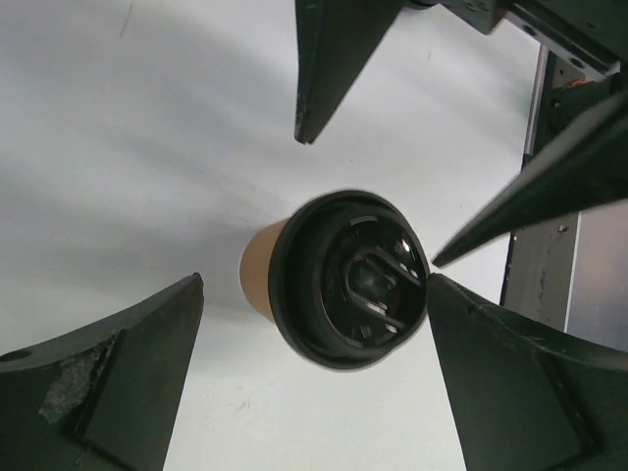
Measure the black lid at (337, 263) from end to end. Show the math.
True span ~ 7.9 cm
Opposite edges: (308, 204), (383, 355)
Span in the image = sqrt((383 - 308)**2 + (355 - 204)**2) = 169 px
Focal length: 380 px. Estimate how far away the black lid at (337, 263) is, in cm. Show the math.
Depth = focal length * true span / span in the image = 380 * 7.9 / 169 = 17.8 cm
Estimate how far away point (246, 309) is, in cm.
25.4
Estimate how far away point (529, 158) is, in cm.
42.4
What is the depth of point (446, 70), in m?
0.361
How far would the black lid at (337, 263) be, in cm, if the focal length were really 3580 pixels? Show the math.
Depth = focal length * true span / span in the image = 3580 * 7.9 / 169 = 167.3 cm
